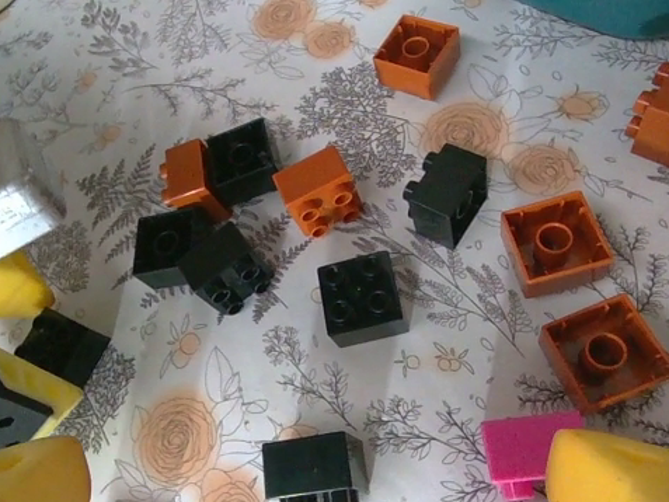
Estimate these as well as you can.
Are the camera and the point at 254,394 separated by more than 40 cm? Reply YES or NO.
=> NO
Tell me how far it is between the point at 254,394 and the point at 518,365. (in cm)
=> roughly 11 cm
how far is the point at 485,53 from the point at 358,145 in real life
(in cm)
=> roughly 8 cm
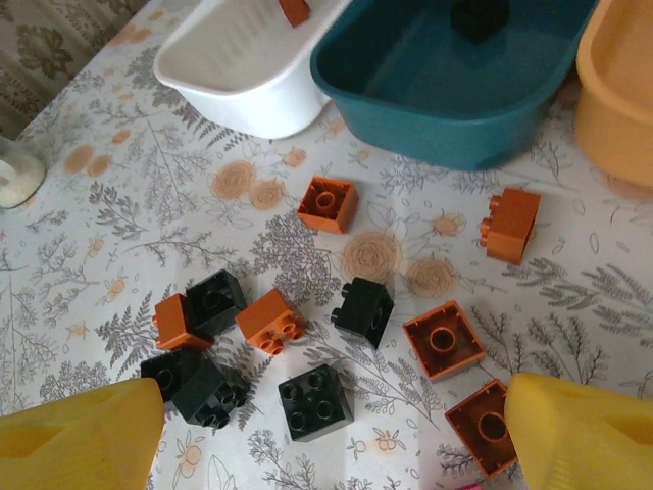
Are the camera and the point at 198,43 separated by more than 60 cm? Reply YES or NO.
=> NO
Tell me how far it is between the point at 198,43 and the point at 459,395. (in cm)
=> roughly 37 cm
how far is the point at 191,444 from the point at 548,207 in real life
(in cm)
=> roughly 27 cm
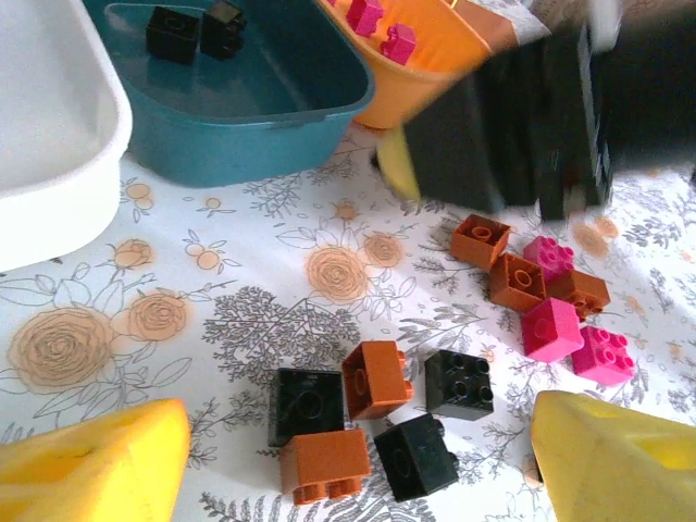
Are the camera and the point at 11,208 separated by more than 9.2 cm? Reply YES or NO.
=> YES
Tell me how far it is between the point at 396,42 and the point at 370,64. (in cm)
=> roughly 13 cm
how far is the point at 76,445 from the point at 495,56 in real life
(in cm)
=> roughly 16 cm
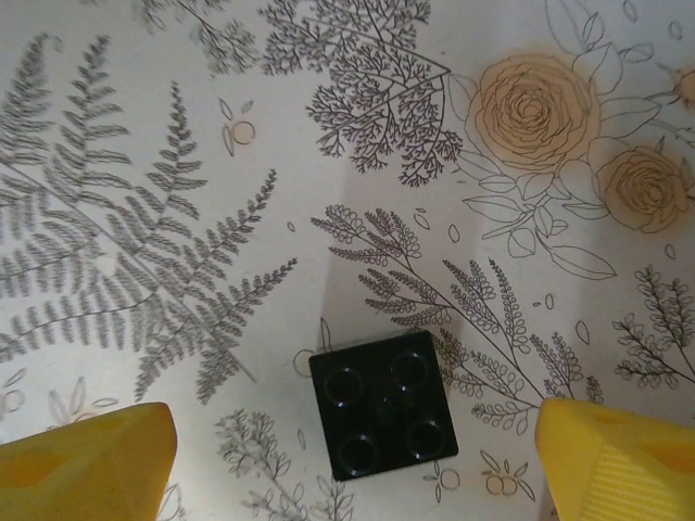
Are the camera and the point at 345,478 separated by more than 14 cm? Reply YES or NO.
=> NO
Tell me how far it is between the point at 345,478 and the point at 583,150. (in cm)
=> roughly 12 cm
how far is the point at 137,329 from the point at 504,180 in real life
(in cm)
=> roughly 12 cm
